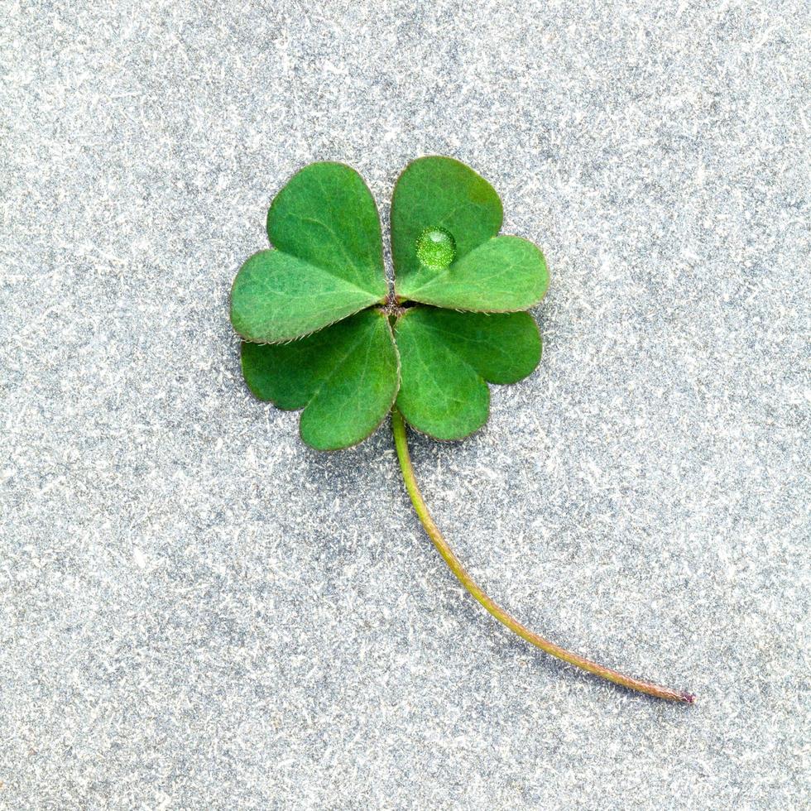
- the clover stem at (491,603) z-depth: 12 cm
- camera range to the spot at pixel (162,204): 12 cm
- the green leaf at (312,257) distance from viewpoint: 11 cm
